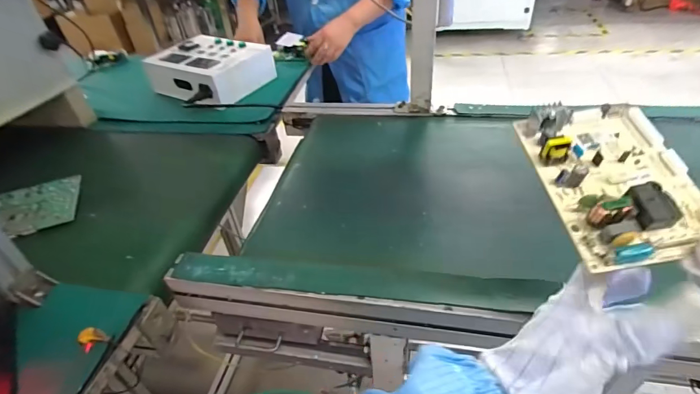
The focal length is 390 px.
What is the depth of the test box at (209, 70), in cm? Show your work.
Edge pixels: (144, 70), (276, 70)
True size ≈ 32.2 cm
Size in the image = 276 - 144 = 132 px
Depth = focal length · true size / size in the image = 390 · 32.2 / 132 = 95.1 cm
